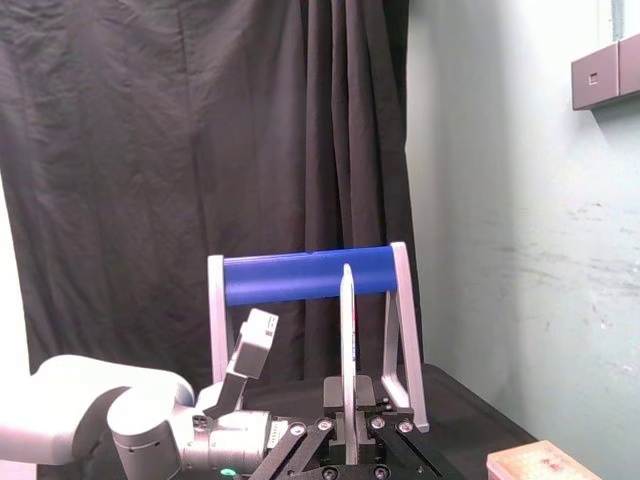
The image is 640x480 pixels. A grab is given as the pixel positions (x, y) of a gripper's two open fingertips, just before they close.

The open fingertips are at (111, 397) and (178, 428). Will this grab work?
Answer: Yes

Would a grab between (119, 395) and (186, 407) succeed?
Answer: Yes

